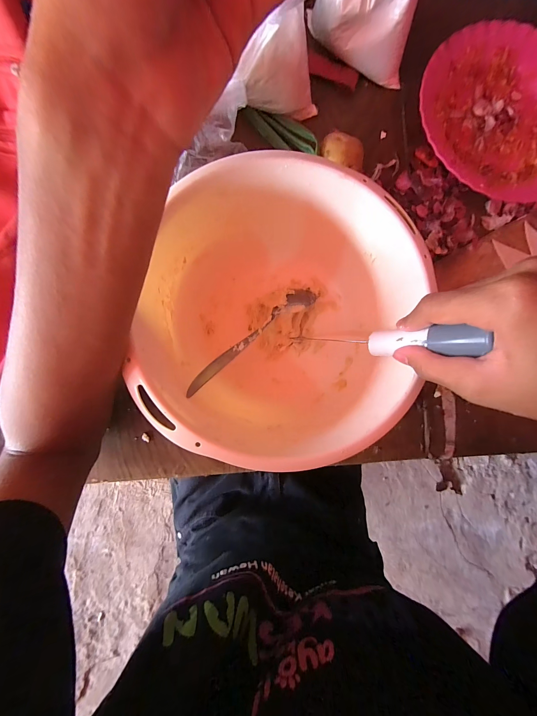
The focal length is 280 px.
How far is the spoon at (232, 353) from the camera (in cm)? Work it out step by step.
Opposite edges: (186, 391), (314, 293)
Real size parallel to the image plane ~ 15.4 cm
Size in pixels = sqrt((314 - 186)**2 + (391 - 293)**2) = 161 px
Distance from the camera = focal length * real size / size in pixels = 280 * 15.4 / 161 = 26.8 cm
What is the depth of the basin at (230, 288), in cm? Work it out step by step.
Opposite edges: (280, 150), (280, 471)
Real size parallel to the image plane ~ 29.0 cm
Size in pixels = 471 - 150 = 321 px
Distance from the camera = focal length * real size / size in pixels = 280 * 29.0 / 321 = 25.3 cm
